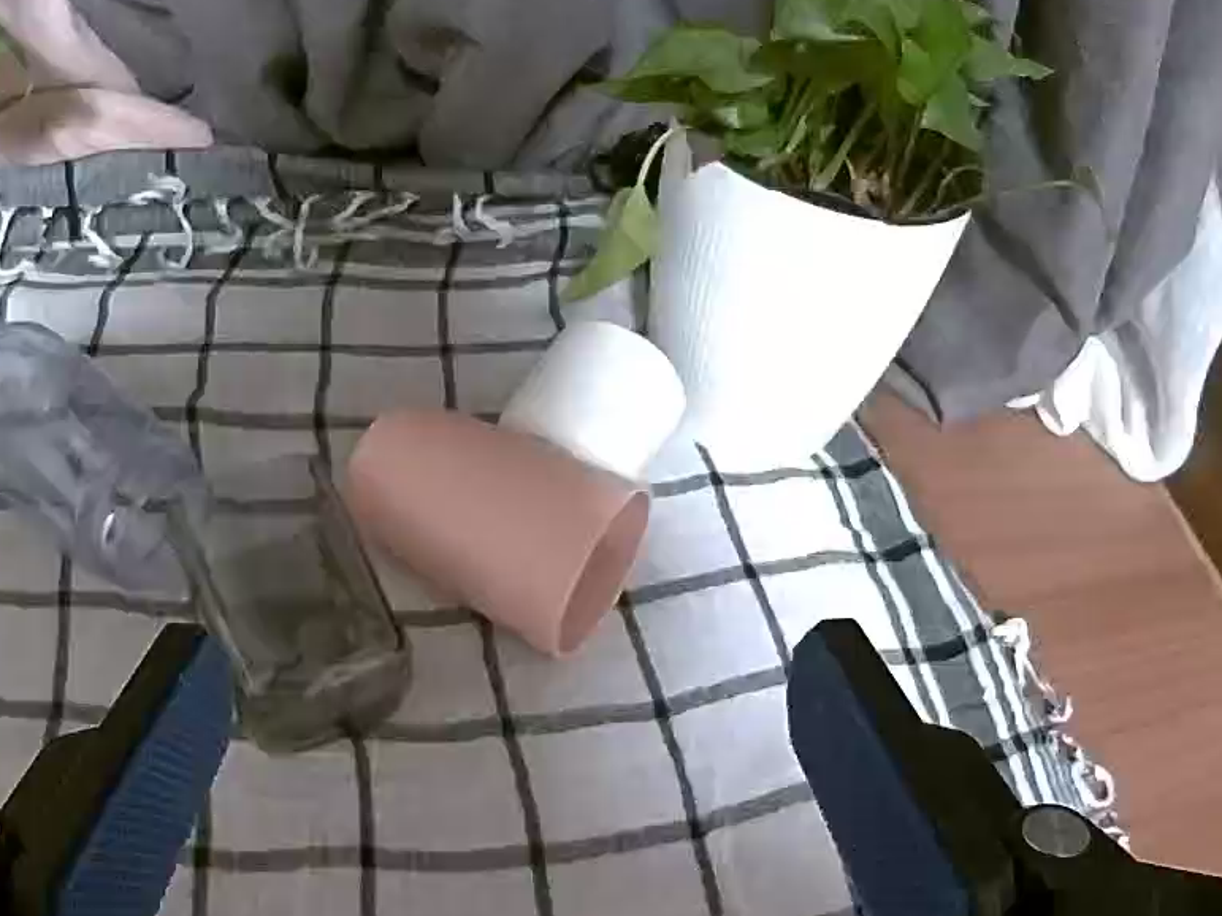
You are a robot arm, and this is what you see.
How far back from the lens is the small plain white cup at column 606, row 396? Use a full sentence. The estimated depth of the small plain white cup at column 606, row 396 from the camera is 15.8 inches.
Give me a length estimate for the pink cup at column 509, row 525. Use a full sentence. The maximum extent of the pink cup at column 509, row 525 is roughly 4.7 inches.
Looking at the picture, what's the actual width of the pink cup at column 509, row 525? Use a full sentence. For the pink cup at column 509, row 525, the width is 2.6 inches.
